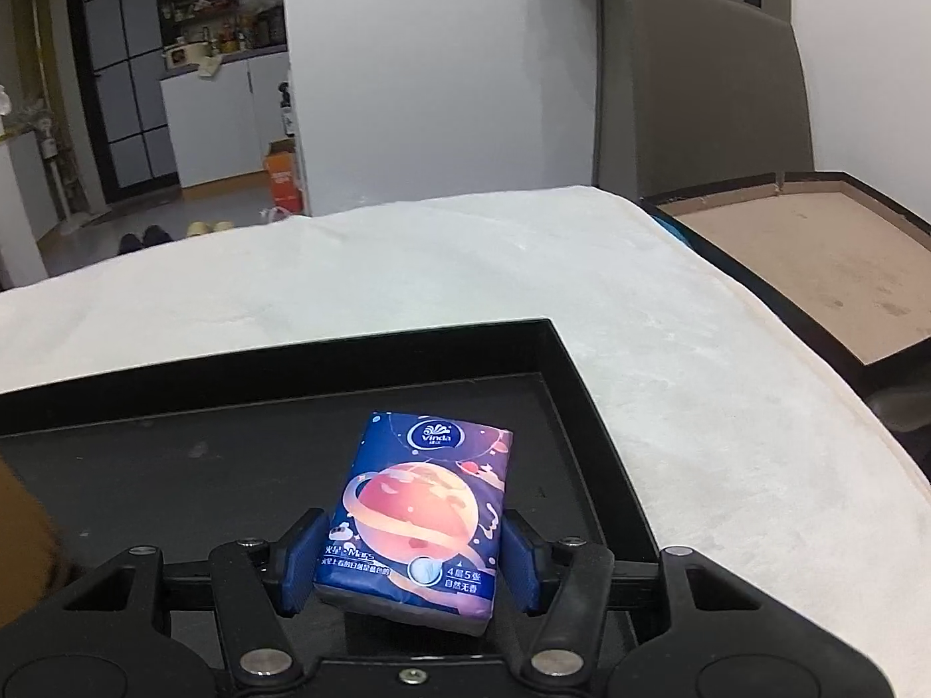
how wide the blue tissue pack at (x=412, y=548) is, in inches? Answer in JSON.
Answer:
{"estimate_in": 1.7}
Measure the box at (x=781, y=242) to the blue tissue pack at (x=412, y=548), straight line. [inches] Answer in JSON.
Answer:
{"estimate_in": 19.1}
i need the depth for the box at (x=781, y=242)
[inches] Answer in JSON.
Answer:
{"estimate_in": 14.6}
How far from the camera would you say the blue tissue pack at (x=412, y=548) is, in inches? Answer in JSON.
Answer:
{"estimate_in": 4.7}
